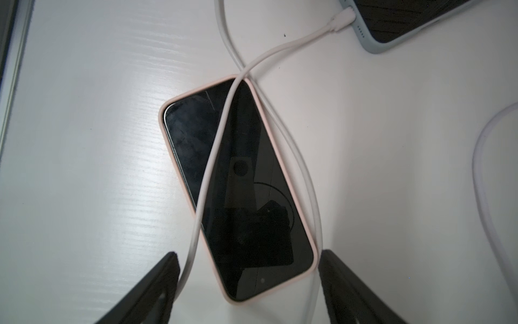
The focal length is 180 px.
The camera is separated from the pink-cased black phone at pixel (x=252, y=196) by 6 in.
